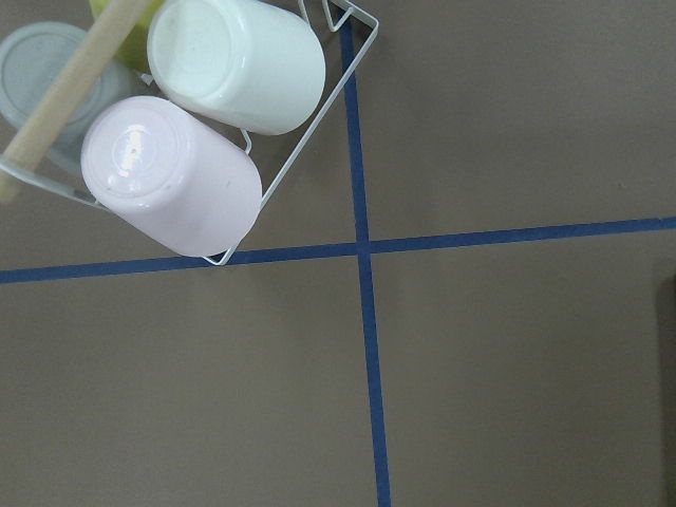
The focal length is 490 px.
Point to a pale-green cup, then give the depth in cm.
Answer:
(239, 63), 23.0 cm

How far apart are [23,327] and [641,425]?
0.48m

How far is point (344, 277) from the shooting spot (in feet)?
1.26

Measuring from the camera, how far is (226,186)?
0.26 meters

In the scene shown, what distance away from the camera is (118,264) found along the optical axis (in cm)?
38.5

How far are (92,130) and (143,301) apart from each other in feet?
0.61

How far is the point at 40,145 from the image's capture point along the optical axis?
0.22m

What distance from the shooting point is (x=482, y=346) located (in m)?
0.38

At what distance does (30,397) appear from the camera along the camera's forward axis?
1.250ft

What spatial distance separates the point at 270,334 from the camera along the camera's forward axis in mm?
382

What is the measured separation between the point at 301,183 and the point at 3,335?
0.26 meters

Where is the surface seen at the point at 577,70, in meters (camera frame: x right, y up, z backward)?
(0.190, 0.148, -0.390)

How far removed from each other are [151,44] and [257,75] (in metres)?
0.05

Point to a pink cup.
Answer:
[174, 174]

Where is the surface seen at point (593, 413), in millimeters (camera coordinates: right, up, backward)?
(196, -121, -377)

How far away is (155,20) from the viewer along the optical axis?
0.23 meters

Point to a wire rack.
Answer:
[292,152]
